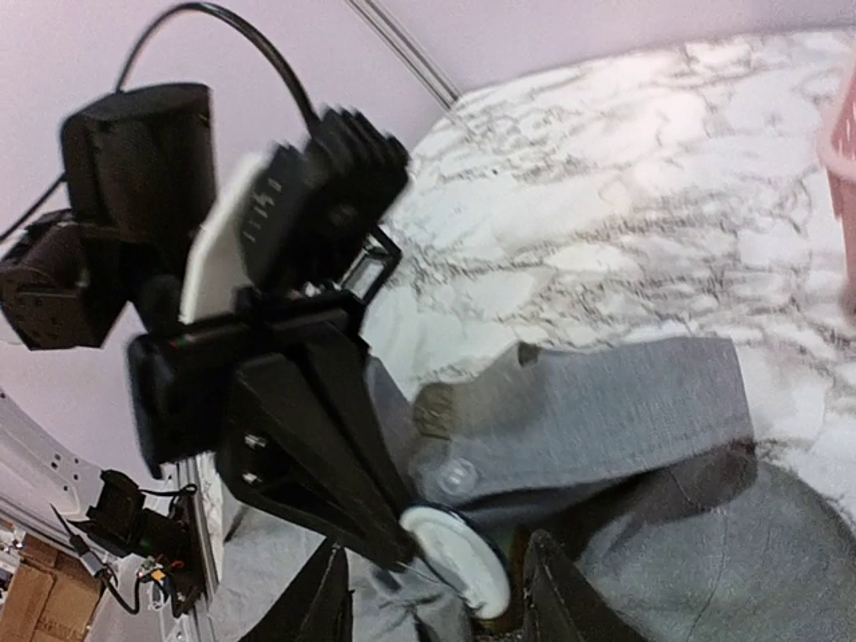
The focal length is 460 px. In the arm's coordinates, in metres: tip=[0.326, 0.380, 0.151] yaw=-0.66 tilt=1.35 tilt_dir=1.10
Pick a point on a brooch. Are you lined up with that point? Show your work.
Brooch: at (456, 557)
Where the gripper would land if lowered vertically: (495, 574)
Error right in the picture ≈ -0.011 m
Error up in the picture ≈ 0.007 m
Picture right, in the arm's axes = (cos(yaw), sin(yaw)) = (cos(-0.66), sin(-0.66)) = (0.790, -0.613)
Picture up, in the arm's axes = (-sin(yaw), cos(yaw)) = (0.613, 0.790)
Move = error right × picture right + error up × picture up = -0.011 × (0.790, -0.613) + 0.007 × (0.613, 0.790) = (-0.004, 0.012) m
Goal = tip + move = (0.326, 0.380) + (-0.004, 0.012) = (0.322, 0.392) m
Distance to move = √((-0.004)² + 0.012²) = 0.013 m
Lined up (within 0.02 m)? 0.013 < 0.02, so yes
